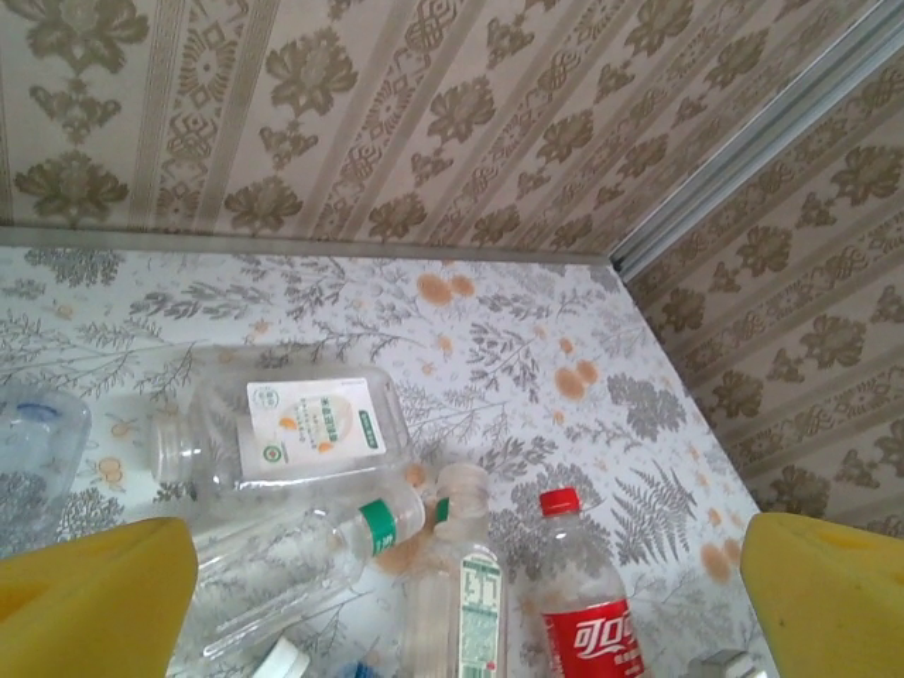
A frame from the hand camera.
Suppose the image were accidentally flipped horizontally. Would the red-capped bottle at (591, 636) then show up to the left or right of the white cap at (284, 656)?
Left.
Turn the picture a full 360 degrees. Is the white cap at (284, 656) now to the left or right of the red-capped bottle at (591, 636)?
Left.
